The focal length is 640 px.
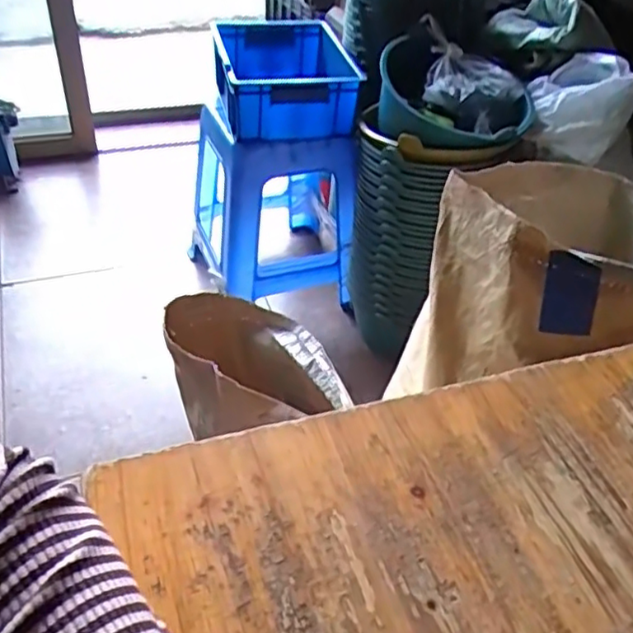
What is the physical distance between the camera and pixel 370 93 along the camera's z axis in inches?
49.41

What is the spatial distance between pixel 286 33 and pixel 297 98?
0.345m

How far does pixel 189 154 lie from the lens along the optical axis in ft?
7.579

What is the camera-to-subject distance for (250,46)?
1455 millimetres

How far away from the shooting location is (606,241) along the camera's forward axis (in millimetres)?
977

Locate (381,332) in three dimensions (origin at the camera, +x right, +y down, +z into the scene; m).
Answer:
(0.147, 0.037, 1.460)

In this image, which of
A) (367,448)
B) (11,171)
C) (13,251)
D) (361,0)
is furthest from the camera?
(11,171)

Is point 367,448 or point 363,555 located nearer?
point 363,555

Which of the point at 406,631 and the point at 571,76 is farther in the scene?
the point at 571,76

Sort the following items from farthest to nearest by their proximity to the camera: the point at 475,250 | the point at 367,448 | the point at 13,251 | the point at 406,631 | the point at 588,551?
the point at 13,251 → the point at 475,250 → the point at 367,448 → the point at 588,551 → the point at 406,631

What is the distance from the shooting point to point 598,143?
115.1cm

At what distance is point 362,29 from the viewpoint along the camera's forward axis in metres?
1.351

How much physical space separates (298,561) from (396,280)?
1041 mm

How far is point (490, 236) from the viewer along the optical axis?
2.328 ft

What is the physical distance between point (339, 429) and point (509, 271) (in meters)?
0.378

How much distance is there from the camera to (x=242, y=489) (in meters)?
0.346

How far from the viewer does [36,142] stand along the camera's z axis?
2.000 meters

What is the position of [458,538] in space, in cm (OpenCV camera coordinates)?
(7.4, 11.6, 33.5)

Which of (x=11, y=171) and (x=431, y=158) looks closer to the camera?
(x=431, y=158)

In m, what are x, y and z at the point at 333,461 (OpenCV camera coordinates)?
(0.010, 0.082, 0.363)

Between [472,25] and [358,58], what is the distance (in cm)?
24.4

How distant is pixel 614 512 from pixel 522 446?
0.193 feet

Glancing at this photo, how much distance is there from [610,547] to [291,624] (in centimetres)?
17.1
